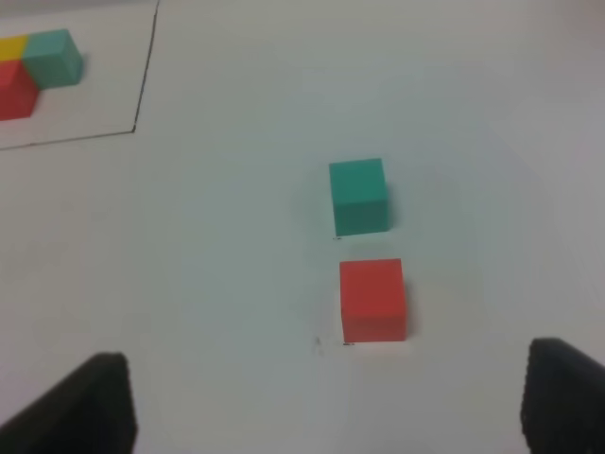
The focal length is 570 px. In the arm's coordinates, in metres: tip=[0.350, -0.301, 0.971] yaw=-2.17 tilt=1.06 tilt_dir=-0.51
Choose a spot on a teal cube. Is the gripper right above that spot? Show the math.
Teal cube: pixel (358, 194)
Spot straight below the gripper: below the image
Error right in the image: about 0.006 m
Error up in the image: about 0.214 m
Image right, in the arm's axes = (cos(yaw), sin(yaw)) = (cos(-2.17), sin(-2.17)) = (-0.564, -0.826)
Image up, in the arm's axes = (-sin(yaw), cos(yaw)) = (0.826, -0.564)
Move = error right * image right + error up * image up = 0.006 * (-0.564, -0.826) + 0.214 * (0.826, -0.564) = (0.173, -0.126) m
Goal = tip + move = (0.350, -0.301) + (0.173, -0.126) = (0.523, -0.427) m
Distance to move = sqrt(0.173^2 + (-0.126)^2) = 0.214 m
Lined up (within 0.02 m)? 0.214 >= 0.02, so no
